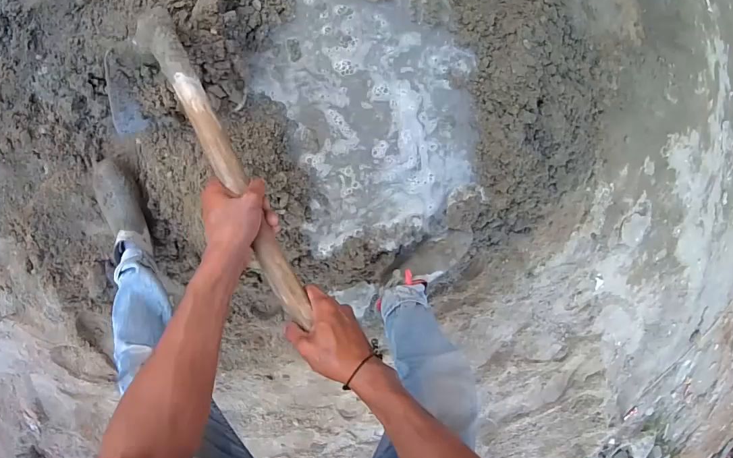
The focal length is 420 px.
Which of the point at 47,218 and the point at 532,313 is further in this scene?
the point at 532,313

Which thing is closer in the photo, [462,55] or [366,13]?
[366,13]

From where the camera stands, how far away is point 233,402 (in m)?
1.269

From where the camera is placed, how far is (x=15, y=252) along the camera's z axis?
34.01 inches

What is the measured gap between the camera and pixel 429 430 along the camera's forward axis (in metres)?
0.394

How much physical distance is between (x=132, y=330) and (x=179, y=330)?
0.347 metres

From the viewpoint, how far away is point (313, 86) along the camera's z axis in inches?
30.32

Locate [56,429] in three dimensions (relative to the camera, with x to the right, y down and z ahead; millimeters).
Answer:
(-1115, 819, 1122)

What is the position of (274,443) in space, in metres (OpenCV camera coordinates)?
(-0.297, 0.802, 1.365)

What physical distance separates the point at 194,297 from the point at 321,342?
0.143m

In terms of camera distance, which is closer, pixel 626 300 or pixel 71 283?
pixel 71 283

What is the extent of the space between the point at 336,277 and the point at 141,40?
2.262ft

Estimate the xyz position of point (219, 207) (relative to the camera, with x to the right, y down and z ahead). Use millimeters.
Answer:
(-170, -24, 461)

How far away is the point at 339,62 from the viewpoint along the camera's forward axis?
0.757 meters

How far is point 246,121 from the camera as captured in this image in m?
0.724

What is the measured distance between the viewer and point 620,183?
118.5 centimetres

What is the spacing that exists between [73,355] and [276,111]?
1021 millimetres

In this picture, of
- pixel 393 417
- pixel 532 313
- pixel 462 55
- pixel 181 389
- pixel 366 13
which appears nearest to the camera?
pixel 181 389

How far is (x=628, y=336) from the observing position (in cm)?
157.6

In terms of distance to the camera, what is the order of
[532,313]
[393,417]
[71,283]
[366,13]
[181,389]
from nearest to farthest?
[181,389] → [393,417] → [366,13] → [71,283] → [532,313]

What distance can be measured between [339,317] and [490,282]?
82.1cm

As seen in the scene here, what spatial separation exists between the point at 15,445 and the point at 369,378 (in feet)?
5.530

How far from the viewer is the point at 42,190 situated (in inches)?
31.98
